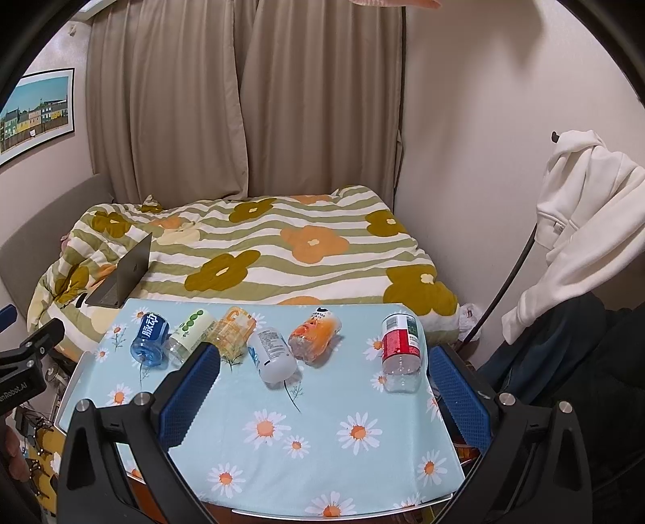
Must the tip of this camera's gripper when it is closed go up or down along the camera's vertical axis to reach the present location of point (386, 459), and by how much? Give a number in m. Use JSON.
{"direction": "down", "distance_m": 0.223}

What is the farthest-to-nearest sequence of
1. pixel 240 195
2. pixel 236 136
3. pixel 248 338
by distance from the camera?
pixel 240 195
pixel 236 136
pixel 248 338

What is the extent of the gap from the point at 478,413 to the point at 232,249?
1.063m

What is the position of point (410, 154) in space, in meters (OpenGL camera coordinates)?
(0.515, 0.712, -1.273)

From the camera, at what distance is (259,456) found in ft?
0.884

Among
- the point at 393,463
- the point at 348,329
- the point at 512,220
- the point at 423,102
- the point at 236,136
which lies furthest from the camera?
the point at 236,136

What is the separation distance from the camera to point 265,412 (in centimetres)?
32.9

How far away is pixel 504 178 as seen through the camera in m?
0.628

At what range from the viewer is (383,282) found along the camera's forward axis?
0.722m

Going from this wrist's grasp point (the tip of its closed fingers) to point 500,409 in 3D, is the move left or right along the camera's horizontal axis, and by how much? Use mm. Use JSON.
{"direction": "right", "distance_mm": 60}

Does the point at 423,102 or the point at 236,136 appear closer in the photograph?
the point at 423,102

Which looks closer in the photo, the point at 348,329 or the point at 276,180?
the point at 348,329

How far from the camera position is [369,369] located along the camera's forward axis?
0.399 metres

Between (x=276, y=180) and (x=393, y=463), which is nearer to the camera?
(x=393, y=463)

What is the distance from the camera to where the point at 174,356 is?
0.359 metres

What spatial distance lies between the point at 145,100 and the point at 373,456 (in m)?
2.011

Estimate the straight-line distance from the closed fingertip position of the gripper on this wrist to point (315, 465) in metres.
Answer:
0.262

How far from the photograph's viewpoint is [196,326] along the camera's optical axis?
384 millimetres

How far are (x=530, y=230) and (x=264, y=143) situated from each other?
1.491 meters

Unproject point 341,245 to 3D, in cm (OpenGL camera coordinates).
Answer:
(7.7, 12.7, -105.4)

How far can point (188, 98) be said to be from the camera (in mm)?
1056

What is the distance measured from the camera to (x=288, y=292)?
75.8cm

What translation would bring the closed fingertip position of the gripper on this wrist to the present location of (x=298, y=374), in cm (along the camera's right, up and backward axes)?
(-4.2, -12.9, -25.9)

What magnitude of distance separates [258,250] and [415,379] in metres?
0.771

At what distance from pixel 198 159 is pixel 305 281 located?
1.174 meters

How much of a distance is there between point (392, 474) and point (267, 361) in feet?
0.815

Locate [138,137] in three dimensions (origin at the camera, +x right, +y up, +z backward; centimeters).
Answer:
(-127.9, 94.9, -115.0)
